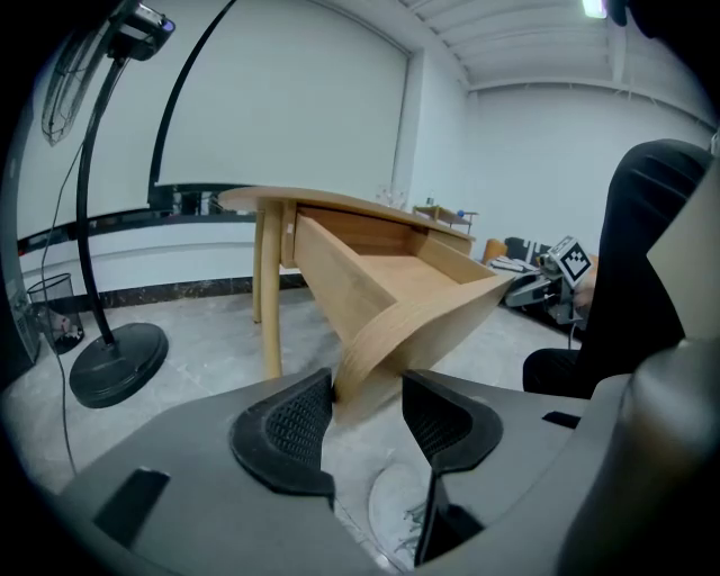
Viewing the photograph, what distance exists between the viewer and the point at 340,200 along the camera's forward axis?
0.792 ft

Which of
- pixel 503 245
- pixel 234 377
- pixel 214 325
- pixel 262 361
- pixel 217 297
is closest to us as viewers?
pixel 234 377

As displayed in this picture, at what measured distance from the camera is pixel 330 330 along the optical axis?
0.671 m

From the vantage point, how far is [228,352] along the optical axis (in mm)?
447

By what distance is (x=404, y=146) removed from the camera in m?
1.242

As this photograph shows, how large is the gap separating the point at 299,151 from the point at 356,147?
45.2 cm

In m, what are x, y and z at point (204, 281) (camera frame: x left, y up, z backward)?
(0.827, 0.027, -0.701)

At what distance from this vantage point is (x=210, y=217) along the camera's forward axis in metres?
0.820

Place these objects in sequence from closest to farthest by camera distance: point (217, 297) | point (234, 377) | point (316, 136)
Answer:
1. point (234, 377)
2. point (217, 297)
3. point (316, 136)

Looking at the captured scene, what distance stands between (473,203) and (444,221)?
56.4 cm

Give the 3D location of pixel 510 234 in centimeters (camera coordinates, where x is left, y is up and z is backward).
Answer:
(-158.9, 56.7, -145.8)

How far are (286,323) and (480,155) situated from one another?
8.403 feet

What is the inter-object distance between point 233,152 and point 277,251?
100.6cm

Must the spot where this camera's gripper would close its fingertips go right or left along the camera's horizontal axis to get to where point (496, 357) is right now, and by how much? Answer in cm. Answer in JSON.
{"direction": "right", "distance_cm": 56.0}

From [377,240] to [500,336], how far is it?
847mm

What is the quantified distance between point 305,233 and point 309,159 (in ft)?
3.612

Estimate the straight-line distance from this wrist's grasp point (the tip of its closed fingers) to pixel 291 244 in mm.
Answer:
240

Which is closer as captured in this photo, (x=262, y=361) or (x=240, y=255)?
(x=262, y=361)

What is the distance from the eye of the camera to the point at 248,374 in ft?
1.304

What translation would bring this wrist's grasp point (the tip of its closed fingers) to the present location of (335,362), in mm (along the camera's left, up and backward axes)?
(93, -187, -399)

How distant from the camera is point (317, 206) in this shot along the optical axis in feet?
0.940

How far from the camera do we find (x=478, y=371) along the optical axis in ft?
1.667

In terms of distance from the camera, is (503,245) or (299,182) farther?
(503,245)

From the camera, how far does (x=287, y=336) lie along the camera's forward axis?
581mm

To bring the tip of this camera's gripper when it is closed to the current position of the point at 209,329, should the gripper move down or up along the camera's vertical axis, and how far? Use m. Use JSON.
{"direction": "down", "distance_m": 0.110}

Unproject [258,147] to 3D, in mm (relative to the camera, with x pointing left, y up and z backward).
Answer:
(624, 833, -753)

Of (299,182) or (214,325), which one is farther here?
(299,182)
